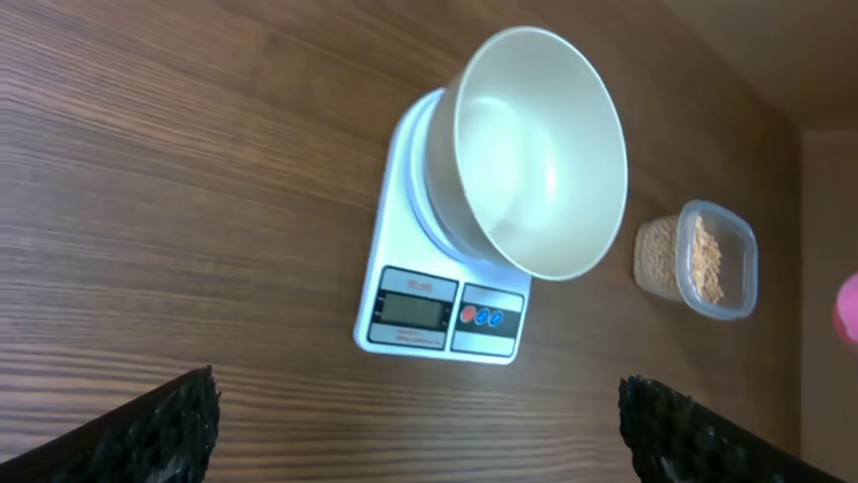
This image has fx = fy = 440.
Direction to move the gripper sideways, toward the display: left.
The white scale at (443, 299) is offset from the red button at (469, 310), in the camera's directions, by 0.9in left, 0.4in up and 0.6in back.
